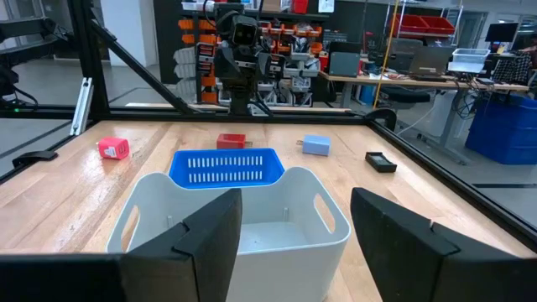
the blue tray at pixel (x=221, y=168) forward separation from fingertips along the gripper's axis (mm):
293
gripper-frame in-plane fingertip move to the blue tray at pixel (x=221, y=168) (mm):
87 to the left, 116 down
